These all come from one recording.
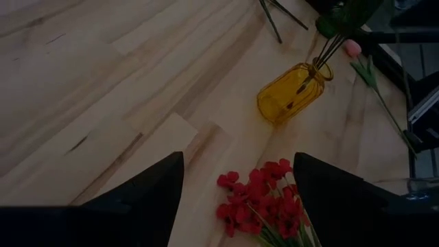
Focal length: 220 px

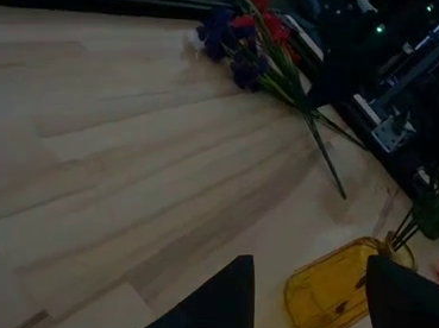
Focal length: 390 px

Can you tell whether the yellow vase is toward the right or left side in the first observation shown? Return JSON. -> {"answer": "right"}
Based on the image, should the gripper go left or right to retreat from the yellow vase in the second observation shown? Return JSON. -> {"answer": "left"}
